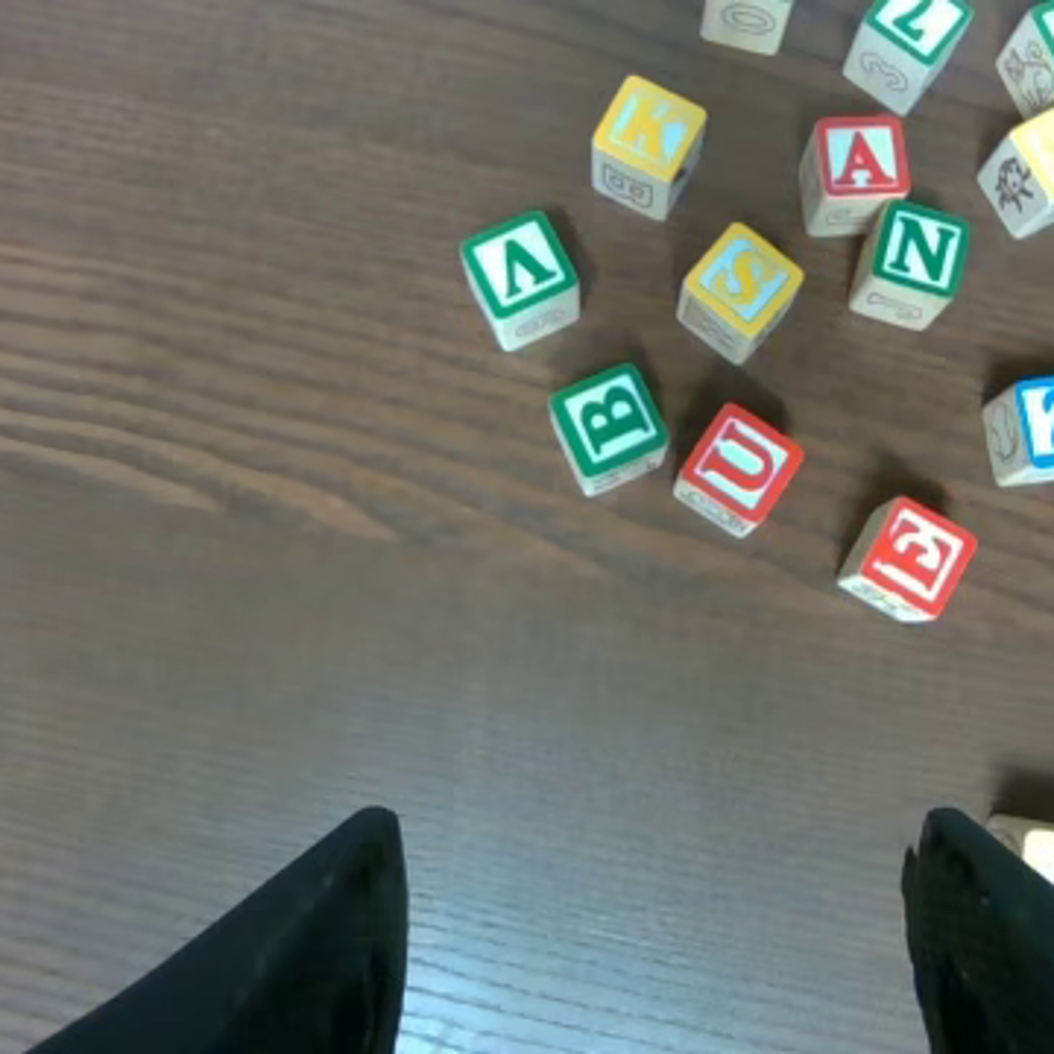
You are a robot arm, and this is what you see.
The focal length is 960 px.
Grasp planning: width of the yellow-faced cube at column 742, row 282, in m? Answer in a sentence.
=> From the image, the width of the yellow-faced cube at column 742, row 282 is estimated at 0.033 m.
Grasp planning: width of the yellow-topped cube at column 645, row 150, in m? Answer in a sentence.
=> From the image, the width of the yellow-topped cube at column 645, row 150 is estimated at 0.034 m.
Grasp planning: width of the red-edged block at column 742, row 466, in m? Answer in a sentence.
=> From the image, the width of the red-edged block at column 742, row 466 is estimated at 0.030 m.
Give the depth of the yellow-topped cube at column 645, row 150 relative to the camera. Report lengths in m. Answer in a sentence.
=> The yellow-topped cube at column 645, row 150 sits 0.316 m from the camera.
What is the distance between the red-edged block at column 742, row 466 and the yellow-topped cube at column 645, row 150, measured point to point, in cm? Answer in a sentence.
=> The straight-line distance between the red-edged block at column 742, row 466 and the yellow-topped cube at column 645, row 150 is 11.1 cm.
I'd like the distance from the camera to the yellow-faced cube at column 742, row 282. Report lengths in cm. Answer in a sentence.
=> Seen from the camera, the yellow-faced cube at column 742, row 282 lies at a depth of 31.1 cm.
